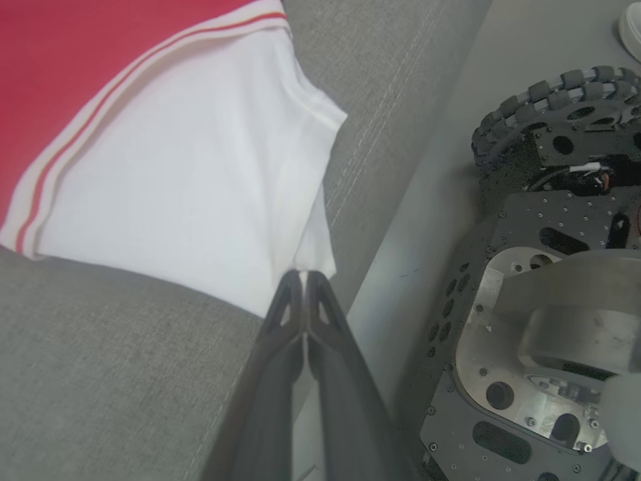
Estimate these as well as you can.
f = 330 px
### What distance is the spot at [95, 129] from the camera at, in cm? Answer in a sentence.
Looking through the camera, the spot at [95, 129] is about 14.9 cm away.

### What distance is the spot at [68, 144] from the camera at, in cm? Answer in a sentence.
Looking through the camera, the spot at [68, 144] is about 14.3 cm away.

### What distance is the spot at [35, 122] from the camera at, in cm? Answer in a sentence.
Looking through the camera, the spot at [35, 122] is about 14.0 cm away.

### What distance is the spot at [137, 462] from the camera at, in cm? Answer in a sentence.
Looking through the camera, the spot at [137, 462] is about 12.6 cm away.

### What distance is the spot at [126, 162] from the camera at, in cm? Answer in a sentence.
Looking through the camera, the spot at [126, 162] is about 14.7 cm away.

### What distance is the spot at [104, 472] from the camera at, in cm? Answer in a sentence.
Looking through the camera, the spot at [104, 472] is about 12.1 cm away.

